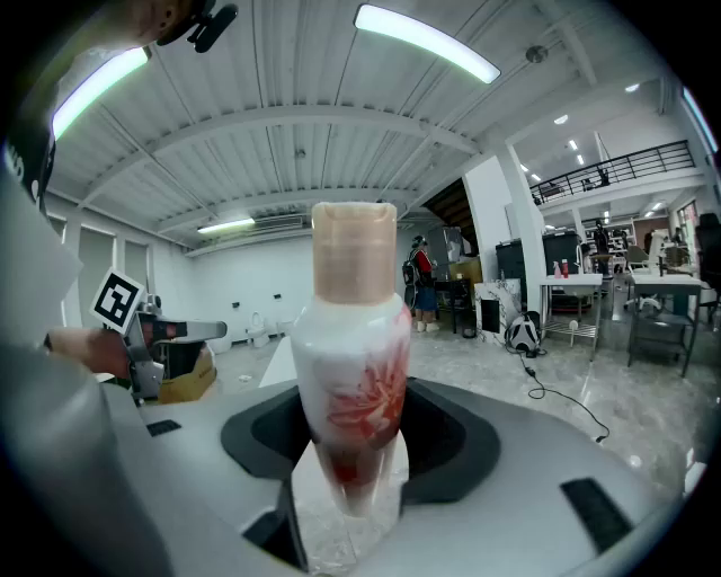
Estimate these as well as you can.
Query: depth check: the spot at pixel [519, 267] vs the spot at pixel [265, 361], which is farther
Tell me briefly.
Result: the spot at pixel [265, 361]
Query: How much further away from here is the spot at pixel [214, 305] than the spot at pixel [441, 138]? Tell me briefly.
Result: 1.8 m behind.
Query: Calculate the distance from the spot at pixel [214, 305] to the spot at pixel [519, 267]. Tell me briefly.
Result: Straight line: 6.3 m.
